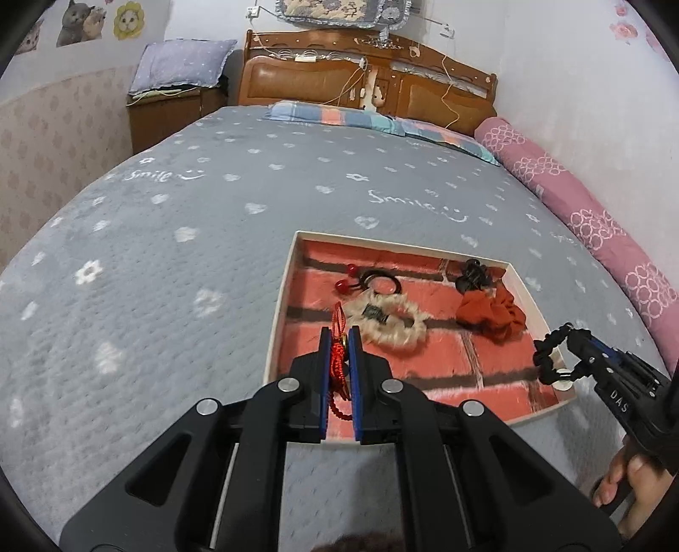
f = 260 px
farther from lens, the surface at (511,169) or the surface at (412,280): the surface at (511,169)
closest between the surface at (125,289) and the surface at (395,88): the surface at (125,289)
the surface at (176,295)-to-surface at (484,125) depth gap: 108.3cm
depth of the surface at (367,121): 115.9cm
the surface at (395,88) → the surface at (511,169) length: 88.3cm
3D dist the surface at (367,121) to the surface at (176,295): 123.3cm
